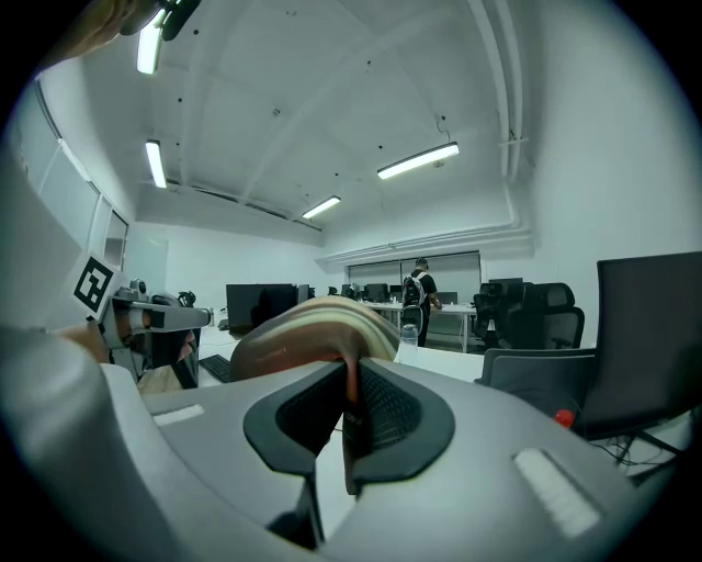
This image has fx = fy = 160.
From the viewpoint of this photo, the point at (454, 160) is 2223 millimetres away.
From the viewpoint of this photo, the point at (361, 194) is 3600 millimetres away.
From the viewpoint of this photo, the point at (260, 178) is 2948 millimetres away.
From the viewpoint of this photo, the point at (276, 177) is 2985 millimetres away.
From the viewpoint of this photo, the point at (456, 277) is 2952 millimetres away.
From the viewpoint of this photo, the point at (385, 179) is 3020 millimetres away.
